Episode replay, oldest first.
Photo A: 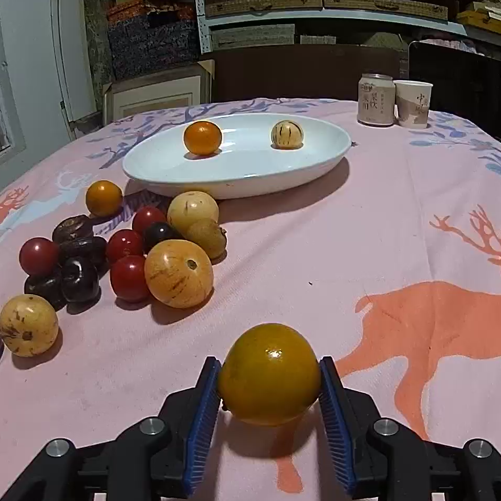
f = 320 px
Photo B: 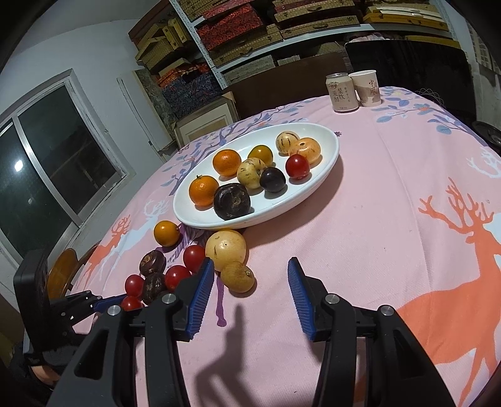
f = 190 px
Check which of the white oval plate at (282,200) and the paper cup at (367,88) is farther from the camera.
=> I'd go with the paper cup.
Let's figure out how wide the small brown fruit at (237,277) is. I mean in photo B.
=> My estimate is 2.9cm.
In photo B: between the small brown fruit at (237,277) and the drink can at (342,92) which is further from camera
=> The drink can is more distant.
